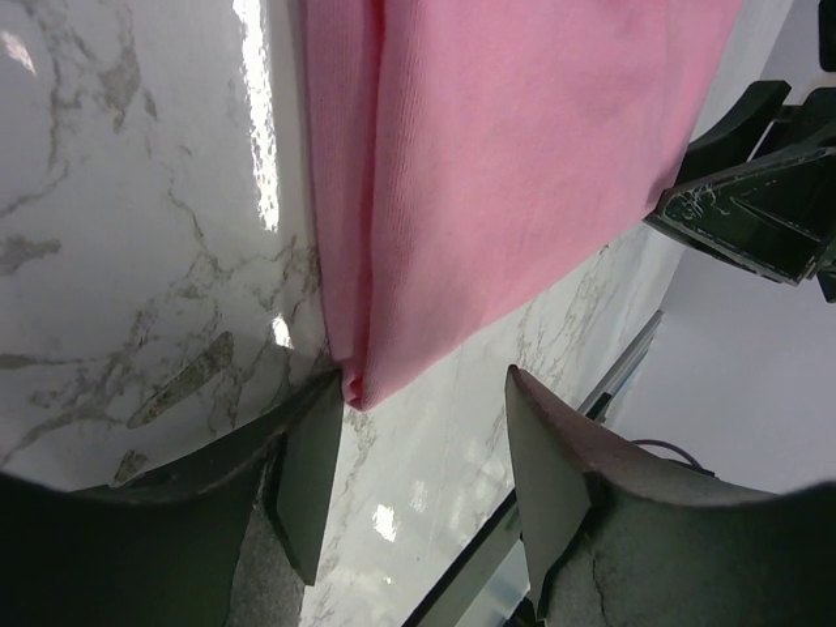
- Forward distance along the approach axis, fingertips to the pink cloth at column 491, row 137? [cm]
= 3.3
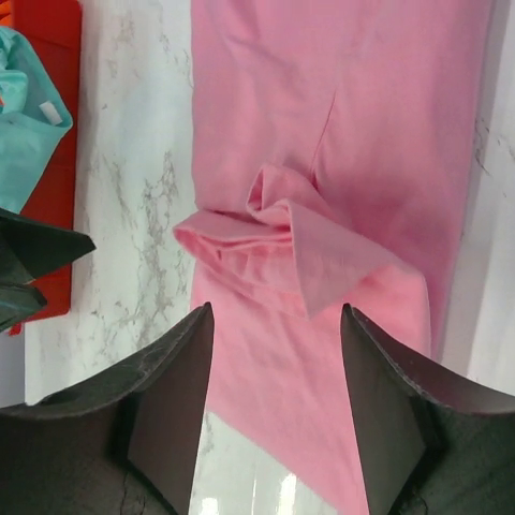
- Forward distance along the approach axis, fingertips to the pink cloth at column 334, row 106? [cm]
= 15.0
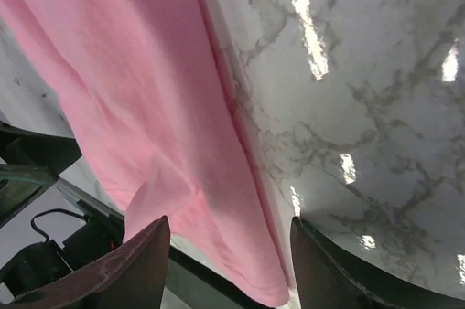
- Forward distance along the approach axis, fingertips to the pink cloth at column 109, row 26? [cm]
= 4.9
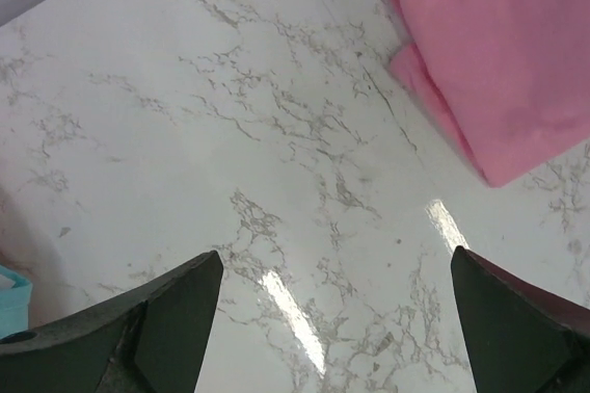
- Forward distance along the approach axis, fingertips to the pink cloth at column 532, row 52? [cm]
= 23.8
